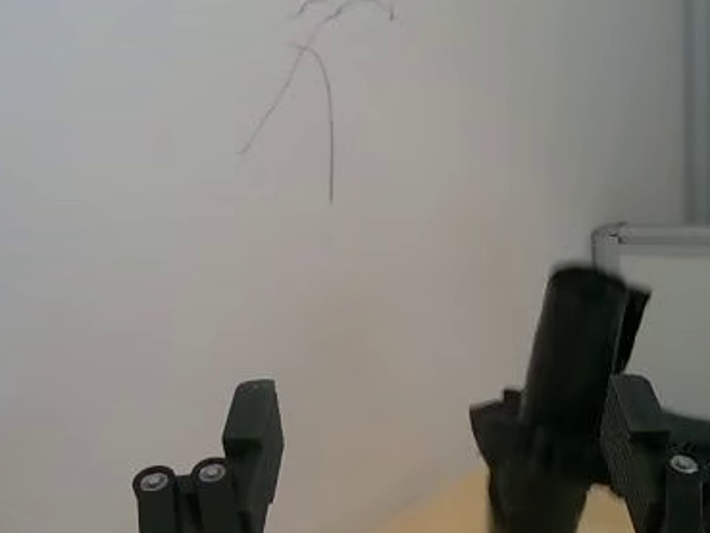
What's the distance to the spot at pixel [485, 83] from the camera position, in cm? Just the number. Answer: 66.8
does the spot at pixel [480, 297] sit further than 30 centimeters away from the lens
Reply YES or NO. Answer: YES
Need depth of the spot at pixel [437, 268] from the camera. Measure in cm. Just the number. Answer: 65.5
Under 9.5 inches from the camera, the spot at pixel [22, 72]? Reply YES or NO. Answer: NO
